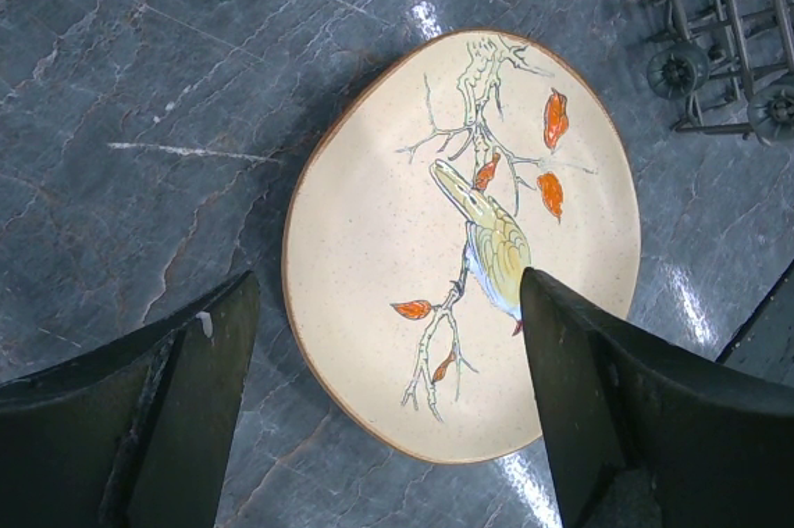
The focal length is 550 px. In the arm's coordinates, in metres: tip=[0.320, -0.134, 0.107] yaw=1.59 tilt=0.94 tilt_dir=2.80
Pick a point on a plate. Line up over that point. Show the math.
Plate: at (462, 241)
Going straight down, the gripper lands at: (307, 257)
Offset right in the picture ≈ 0.084 m
Offset up in the picture ≈ 0.002 m
Picture right, in the arm's axes = (cos(yaw), sin(yaw)) = (cos(1.59), sin(1.59)) = (-0.019, 1.000)
Picture up, in the arm's axes = (-sin(yaw), cos(yaw)) = (-1.000, -0.019)
Move = offset right · picture right + offset up · picture up = 0.084 · (-0.019, 1.000) + 0.002 · (-1.000, -0.019) = (-0.004, 0.084) m
Target = tip + move = (0.320, -0.134) + (-0.004, 0.084) = (0.316, -0.050) m
Distance to move = √((-0.004)² + 0.084²) = 0.084 m
Lined up already (within 0.02 m)? 0.084 ≥ 0.02, so no
